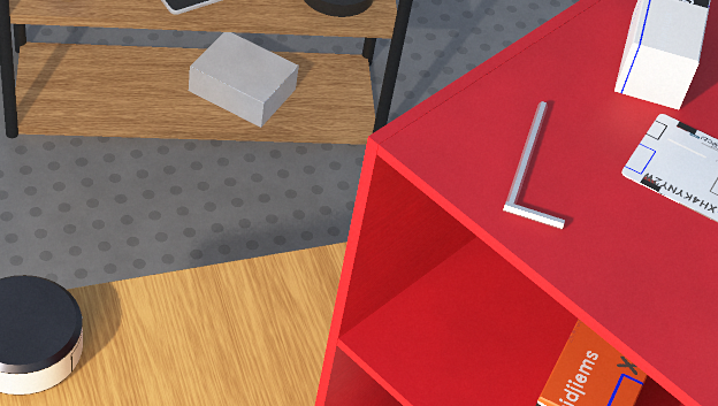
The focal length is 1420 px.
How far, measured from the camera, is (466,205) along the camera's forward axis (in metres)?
0.69

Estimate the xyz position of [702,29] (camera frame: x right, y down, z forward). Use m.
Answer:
(0.179, -0.091, 0.749)

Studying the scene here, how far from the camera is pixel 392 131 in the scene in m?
0.72

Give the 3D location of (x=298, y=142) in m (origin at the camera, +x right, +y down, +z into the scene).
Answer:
(-0.098, -0.099, 2.308)

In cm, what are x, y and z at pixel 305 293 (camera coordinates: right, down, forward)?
(-4.1, 6.9, 107.4)

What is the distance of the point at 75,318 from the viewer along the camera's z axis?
38.92 inches

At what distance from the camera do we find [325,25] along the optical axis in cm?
212.6

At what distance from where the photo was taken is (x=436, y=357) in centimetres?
83.7

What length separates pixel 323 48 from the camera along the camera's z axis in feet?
8.09

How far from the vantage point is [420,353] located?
837 mm

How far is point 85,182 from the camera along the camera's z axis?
2193 millimetres

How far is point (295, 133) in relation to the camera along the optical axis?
2.30 meters
